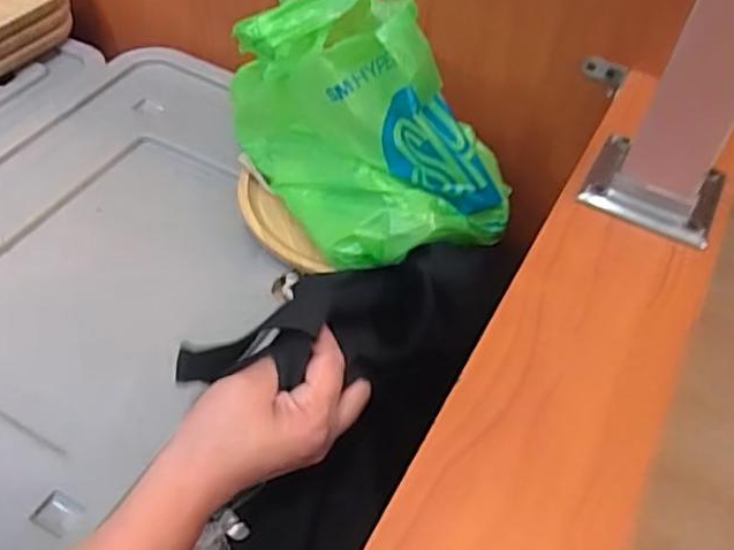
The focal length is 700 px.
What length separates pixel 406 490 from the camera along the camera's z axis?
34.0 cm

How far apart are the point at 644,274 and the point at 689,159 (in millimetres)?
79

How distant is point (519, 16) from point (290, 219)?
29.9 cm

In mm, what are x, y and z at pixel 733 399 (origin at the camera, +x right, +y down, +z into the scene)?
(769, 263, 1487)

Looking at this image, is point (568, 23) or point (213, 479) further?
point (568, 23)

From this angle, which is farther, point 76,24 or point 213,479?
point 76,24

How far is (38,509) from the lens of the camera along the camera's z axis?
1.552 feet

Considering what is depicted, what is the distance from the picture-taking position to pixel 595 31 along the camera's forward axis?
26.32 inches

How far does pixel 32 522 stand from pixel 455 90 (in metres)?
0.591

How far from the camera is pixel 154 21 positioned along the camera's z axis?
118.5cm

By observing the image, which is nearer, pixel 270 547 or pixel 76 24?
pixel 270 547

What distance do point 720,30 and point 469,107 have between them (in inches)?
15.93

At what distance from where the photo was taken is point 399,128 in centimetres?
56.0

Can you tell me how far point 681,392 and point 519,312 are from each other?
1.205 meters

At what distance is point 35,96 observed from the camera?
2.608ft

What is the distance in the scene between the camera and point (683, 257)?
1.551ft

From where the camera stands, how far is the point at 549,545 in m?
0.338

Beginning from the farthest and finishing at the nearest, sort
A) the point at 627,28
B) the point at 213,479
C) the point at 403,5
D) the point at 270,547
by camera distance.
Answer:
the point at 627,28 > the point at 403,5 > the point at 270,547 > the point at 213,479

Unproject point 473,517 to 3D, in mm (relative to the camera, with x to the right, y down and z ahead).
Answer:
(51, 118, 340)

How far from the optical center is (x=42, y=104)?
77.7 centimetres

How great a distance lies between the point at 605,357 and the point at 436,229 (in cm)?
18.4

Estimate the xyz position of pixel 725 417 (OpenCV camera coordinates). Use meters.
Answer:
(0.745, 0.297, 1.471)

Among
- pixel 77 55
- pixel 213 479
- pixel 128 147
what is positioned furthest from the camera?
pixel 77 55
